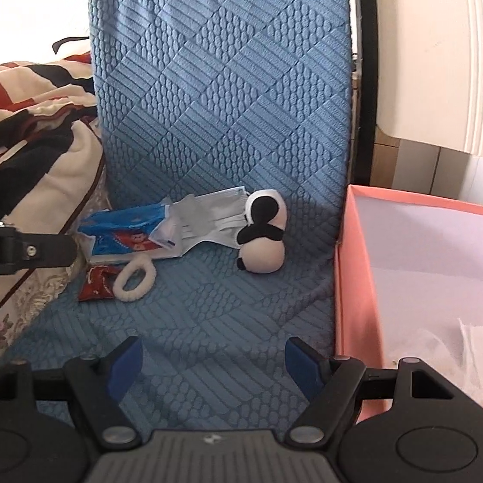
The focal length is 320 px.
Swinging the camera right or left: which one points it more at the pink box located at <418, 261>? right
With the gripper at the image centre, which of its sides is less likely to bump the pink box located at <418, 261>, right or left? left
